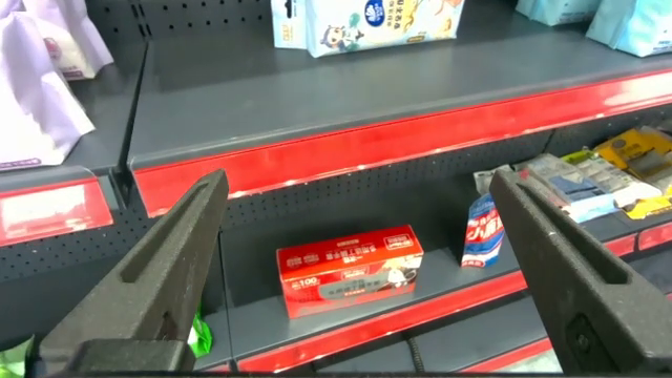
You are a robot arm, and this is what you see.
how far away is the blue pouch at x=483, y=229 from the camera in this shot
It's roughly 0.627 meters from the lens.
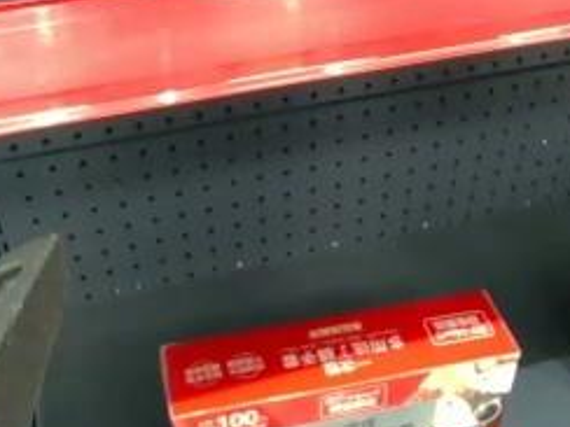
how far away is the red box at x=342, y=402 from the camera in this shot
It's roughly 0.498 meters from the lens.
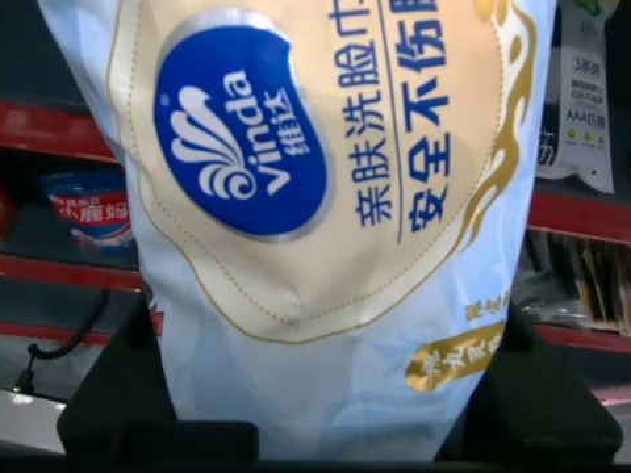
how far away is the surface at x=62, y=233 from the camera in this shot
It's roughly 0.705 meters from the lens.
